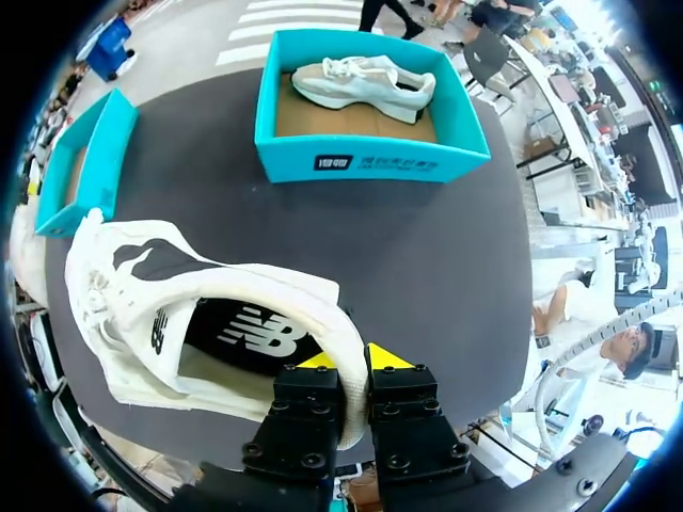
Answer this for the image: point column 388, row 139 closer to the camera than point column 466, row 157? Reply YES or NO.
YES.
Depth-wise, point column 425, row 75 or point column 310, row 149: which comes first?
Point column 310, row 149.
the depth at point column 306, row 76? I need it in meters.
0.302 m.
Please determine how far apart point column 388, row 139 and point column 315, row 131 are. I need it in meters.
0.189 m.
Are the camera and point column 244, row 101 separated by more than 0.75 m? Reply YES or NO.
NO.
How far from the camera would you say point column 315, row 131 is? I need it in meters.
0.375 m.
